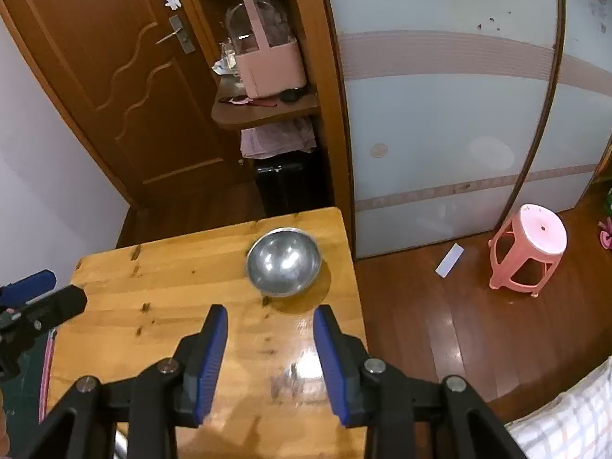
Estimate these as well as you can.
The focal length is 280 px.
the steel bowl at (x=285, y=259) est. width:
0.109 meters
